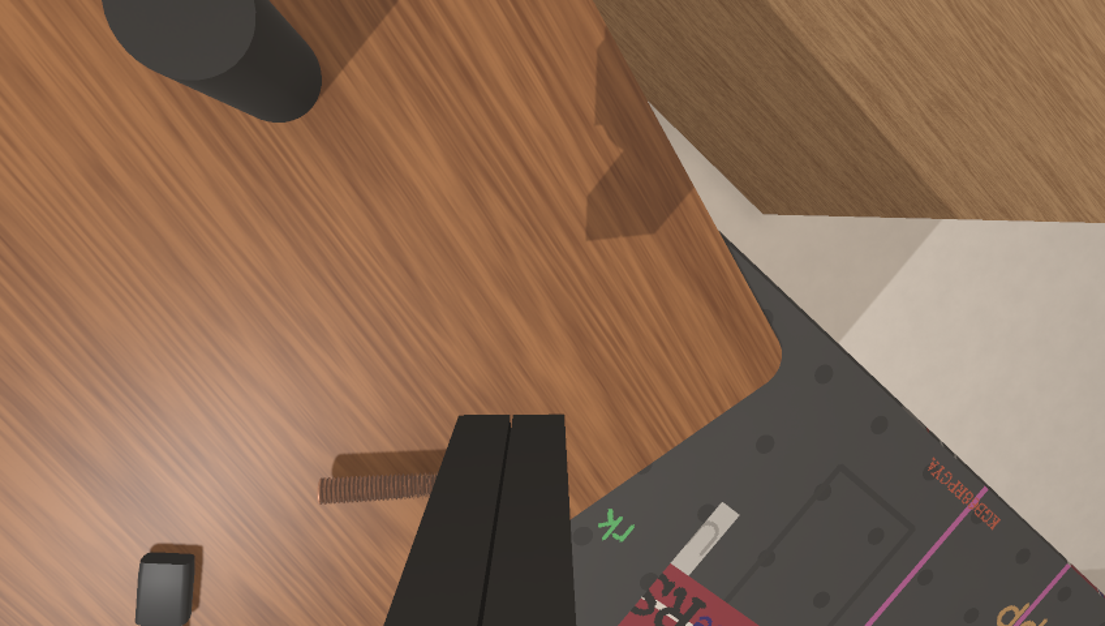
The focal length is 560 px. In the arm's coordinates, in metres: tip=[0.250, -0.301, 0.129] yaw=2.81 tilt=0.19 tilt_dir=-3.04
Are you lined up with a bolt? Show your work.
Bolt: at (373, 488)
Where the gripper would land: (488, 348)
Offset right in the picture ≈ -0.045 m
Offset up in the picture ≈ -0.048 m
Picture right, in the arm's axes = (cos(yaw), sin(yaw)) = (cos(2.81), sin(2.81)) = (-0.946, 0.326)
Picture up, in the arm's axes = (-sin(yaw), cos(yaw)) = (-0.326, -0.946)
Move = offset right × picture right + offset up × picture up = -0.045 × (-0.946, 0.326) + (-0.048) × (-0.326, -0.946) = (0.058, 0.031) m
Target = tip + move = (0.250, -0.301) + (0.058, 0.031) = (0.308, -0.270) m
Length of the move = √(0.058² + 0.031²) = 0.066 m
Lined up (within 0.02 m)? 0.066 ≥ 0.02, so no
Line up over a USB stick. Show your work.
USB stick: at (164, 588)
Where the gripper would land: (488, 348)
Offset right in the picture ≈ -0.122 m
Offset up in the picture ≈ -0.084 m
Picture right, in the arm's axes = (cos(yaw), sin(yaw)) = (cos(2.81), sin(2.81)) = (-0.946, 0.326)
Picture up, in the arm's axes = (-sin(yaw), cos(yaw)) = (-0.326, -0.946)
Move = offset right × picture right + offset up × picture up = -0.122 × (-0.946, 0.326) + (-0.084) × (-0.326, -0.946) = (0.143, 0.040) m
Target = tip + move = (0.250, -0.301) + (0.143, 0.040) = (0.393, -0.261) m
Length of the move = √(0.143² + 0.040²) = 0.148 m
Lined up before moving (within 0.02 m)? 0.148 ≥ 0.02, so no
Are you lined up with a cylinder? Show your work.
Cylinder: at (223, 51)
Where the gripper would land: (488, 348)
Offset right in the picture ≈ -0.062 m
Offset up in the picture ≈ 0.090 m
Picture right, in the arm's axes = (cos(yaw), sin(yaw)) = (cos(2.81), sin(2.81)) = (-0.946, 0.326)
Picture up, in the arm's axes = (-sin(yaw), cos(yaw)) = (-0.326, -0.946)
Move = offset right × picture right + offset up × picture up = -0.062 × (-0.946, 0.326) + 0.090 × (-0.326, -0.946) = (0.029, -0.105) m
Target = tip + move = (0.250, -0.301) + (0.029, -0.105) = (0.279, -0.406) m
Length of the move = √(0.029² + (-0.105)²) = 0.109 m
Lined up (within 0.02 m)? 0.109 ≥ 0.02, so no
